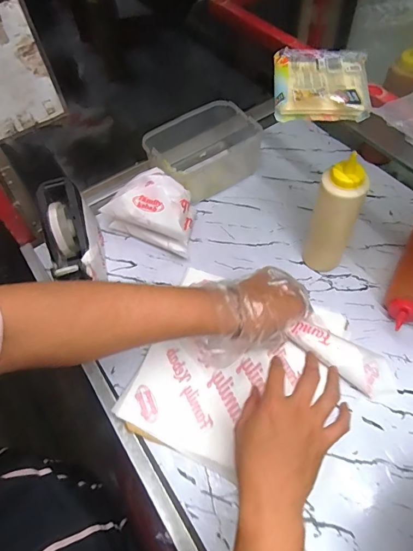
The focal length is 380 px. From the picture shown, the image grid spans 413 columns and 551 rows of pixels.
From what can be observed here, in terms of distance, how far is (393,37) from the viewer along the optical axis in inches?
18.99

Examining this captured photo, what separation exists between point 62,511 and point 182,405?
17.9cm

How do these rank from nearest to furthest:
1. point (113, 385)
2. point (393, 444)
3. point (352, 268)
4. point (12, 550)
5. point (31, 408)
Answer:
point (12, 550), point (393, 444), point (113, 385), point (352, 268), point (31, 408)

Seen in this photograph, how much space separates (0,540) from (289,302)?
14.23 inches

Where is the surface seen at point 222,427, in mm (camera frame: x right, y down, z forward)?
(21, 193, 483)

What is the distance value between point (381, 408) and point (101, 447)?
46.46 inches

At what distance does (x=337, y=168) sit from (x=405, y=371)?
0.935 ft

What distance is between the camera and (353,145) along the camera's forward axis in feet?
2.40

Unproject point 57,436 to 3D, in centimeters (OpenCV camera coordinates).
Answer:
(-53.8, 58.1, 136.6)

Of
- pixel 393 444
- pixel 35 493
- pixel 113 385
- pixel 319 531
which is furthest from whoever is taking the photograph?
pixel 113 385

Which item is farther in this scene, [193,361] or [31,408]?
[31,408]

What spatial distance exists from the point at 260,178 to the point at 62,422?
1.17 meters

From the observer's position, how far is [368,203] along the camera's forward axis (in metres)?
0.66

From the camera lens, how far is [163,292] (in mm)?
417

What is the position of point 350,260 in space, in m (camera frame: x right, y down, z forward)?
(0.231, -0.024, 0.607)

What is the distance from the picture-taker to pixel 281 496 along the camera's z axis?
33.8 centimetres

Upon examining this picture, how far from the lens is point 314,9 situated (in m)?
0.66

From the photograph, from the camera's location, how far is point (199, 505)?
17.33 inches

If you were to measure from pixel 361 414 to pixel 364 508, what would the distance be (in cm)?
10.3

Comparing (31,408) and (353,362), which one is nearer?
(353,362)

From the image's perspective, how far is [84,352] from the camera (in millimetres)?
390

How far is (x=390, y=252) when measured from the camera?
1.998 feet

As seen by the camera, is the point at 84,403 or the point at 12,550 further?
the point at 84,403
